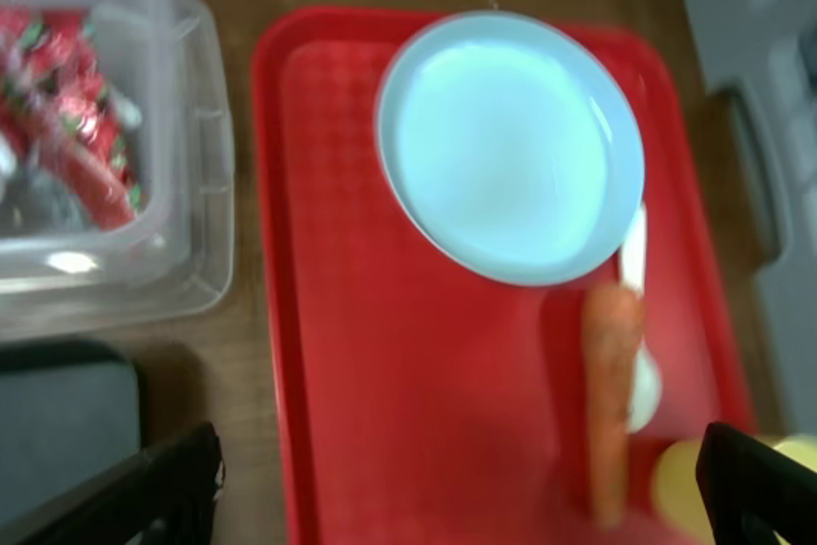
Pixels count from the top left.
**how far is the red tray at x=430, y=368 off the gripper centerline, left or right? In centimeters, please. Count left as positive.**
1.9

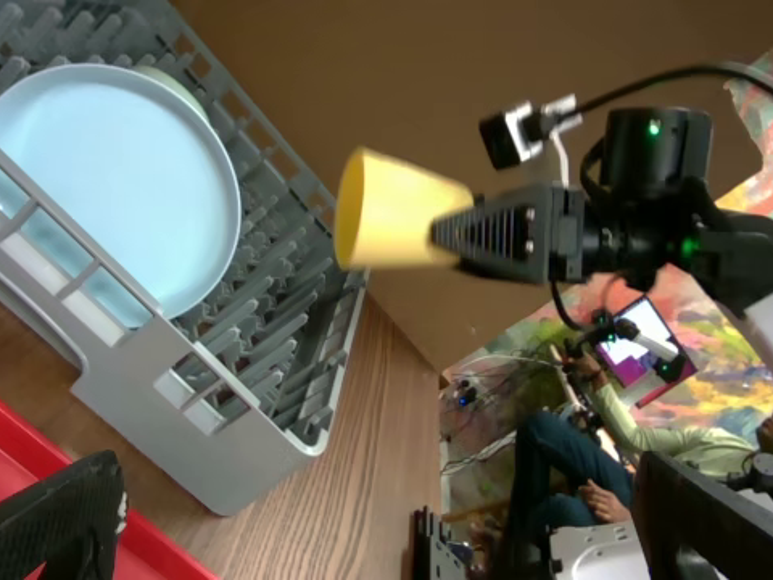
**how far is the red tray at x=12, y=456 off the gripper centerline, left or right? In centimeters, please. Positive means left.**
22.8

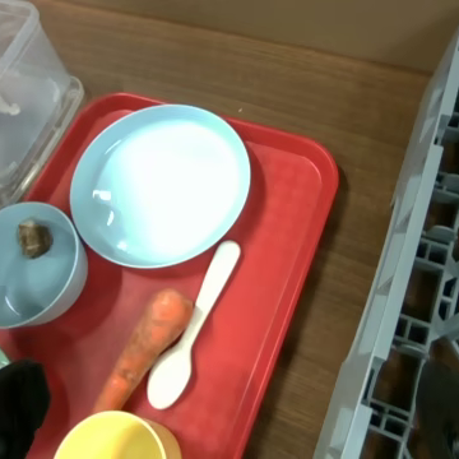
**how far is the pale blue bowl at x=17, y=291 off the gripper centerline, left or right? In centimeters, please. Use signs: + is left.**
21.0

